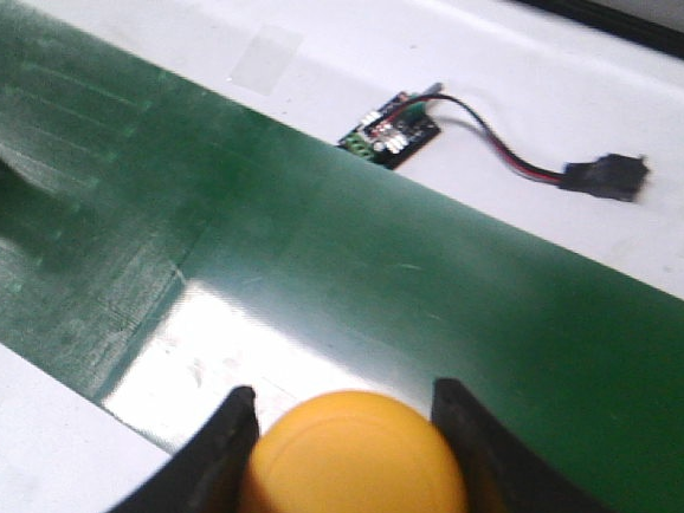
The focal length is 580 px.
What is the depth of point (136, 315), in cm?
25.1
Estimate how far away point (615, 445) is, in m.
0.210
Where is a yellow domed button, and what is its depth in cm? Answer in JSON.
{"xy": [354, 485], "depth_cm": 9.1}
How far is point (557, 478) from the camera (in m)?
0.079
